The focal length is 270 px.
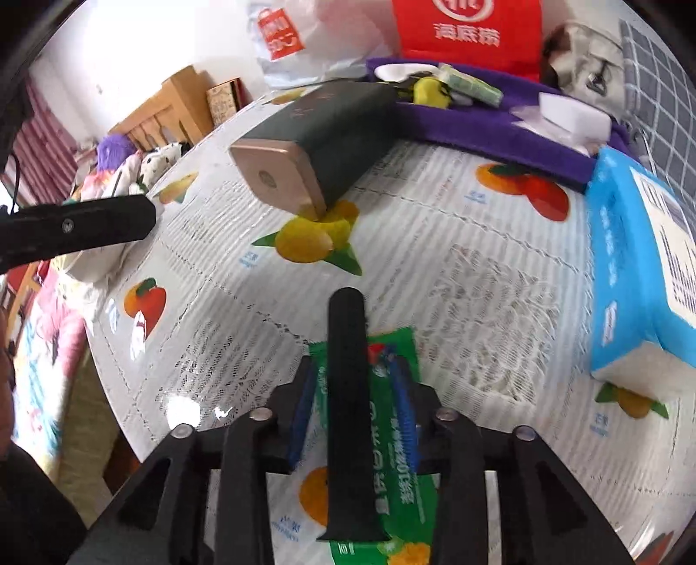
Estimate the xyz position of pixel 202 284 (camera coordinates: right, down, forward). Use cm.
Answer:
(-11.5, -0.9, 18.1)

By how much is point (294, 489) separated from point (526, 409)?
12.1 centimetres

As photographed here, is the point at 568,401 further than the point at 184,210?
No

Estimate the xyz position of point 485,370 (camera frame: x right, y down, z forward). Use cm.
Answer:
(6.5, 3.7, 11.8)

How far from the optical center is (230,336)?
15.5 centimetres

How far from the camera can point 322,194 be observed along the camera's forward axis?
0.557ft

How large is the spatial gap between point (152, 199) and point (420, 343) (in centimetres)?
38.1

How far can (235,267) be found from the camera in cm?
18.1

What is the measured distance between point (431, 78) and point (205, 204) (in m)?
0.27

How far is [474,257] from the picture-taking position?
0.492 feet

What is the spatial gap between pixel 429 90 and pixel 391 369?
24.8cm

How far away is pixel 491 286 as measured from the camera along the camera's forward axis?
0.14 meters

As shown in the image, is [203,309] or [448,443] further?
[203,309]

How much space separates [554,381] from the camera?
0.10 meters

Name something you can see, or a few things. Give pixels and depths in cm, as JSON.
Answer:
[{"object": "black strap", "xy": [346, 348], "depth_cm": 12.7}, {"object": "green snack packet", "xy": [392, 439], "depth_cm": 10.8}]

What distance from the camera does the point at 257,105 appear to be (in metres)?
0.37

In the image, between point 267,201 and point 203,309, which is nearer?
point 203,309

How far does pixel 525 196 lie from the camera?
0.17 metres
